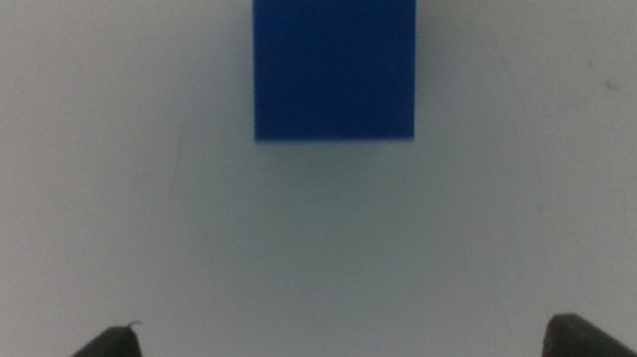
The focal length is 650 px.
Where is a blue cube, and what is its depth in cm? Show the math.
Location: (335, 55)
Edge pixels: (254, 56), (414, 56)
Apparent span = 414 − 254 = 160 px
Real span ≈ 5.0 cm
Distance from the camera = focal length × real span ÷ apparent span = 650 × 5.0 ÷ 160 = 20.3 cm
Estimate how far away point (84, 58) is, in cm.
24.0
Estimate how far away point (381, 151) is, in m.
0.253
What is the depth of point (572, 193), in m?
0.260
